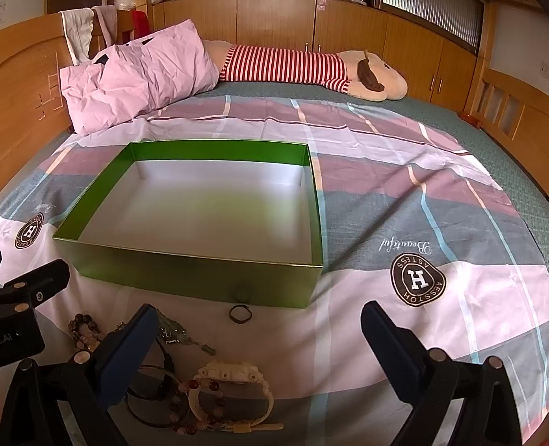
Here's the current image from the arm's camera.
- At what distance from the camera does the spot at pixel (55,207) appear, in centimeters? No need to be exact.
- Around 30 cm
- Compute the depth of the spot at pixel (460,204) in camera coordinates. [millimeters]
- Around 385 mm
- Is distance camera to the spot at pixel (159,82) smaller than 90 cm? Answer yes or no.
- Yes
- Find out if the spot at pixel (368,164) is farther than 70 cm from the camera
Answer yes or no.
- No
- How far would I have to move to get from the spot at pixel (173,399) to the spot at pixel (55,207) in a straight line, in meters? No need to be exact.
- Around 0.38 m
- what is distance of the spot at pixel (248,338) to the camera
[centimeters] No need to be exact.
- Around 20 cm
